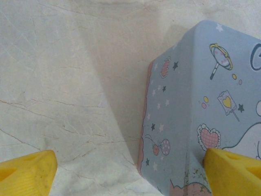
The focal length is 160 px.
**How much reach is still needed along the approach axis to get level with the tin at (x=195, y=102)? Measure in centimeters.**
1.7

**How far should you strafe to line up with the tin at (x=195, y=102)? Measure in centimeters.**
3.9 right

